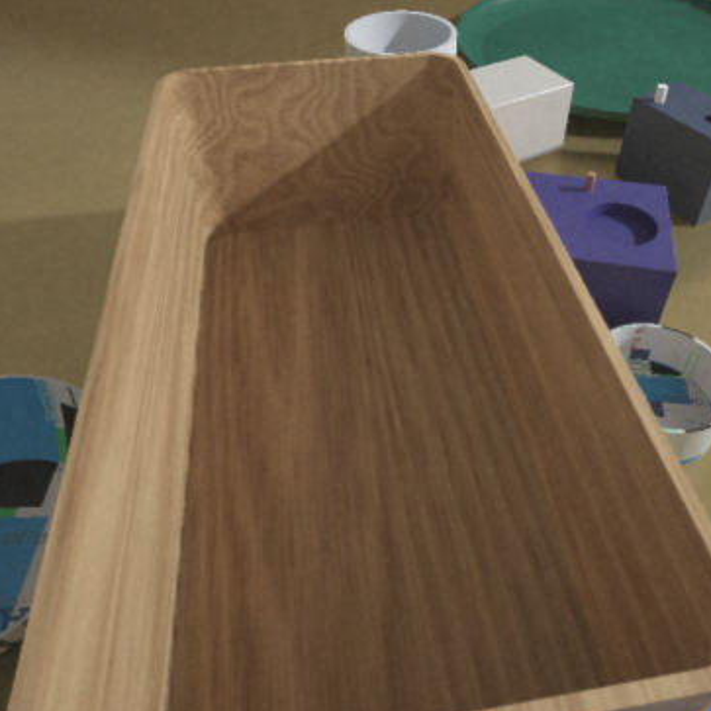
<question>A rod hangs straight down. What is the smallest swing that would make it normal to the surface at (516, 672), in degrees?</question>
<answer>0</answer>
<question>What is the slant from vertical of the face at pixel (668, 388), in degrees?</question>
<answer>90</answer>
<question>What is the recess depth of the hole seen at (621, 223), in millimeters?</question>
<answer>7</answer>
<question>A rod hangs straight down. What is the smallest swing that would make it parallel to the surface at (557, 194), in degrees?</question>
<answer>90</answer>
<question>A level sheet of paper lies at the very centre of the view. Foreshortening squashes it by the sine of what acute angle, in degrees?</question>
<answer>48</answer>
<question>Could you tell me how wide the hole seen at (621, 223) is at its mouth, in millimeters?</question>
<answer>33</answer>
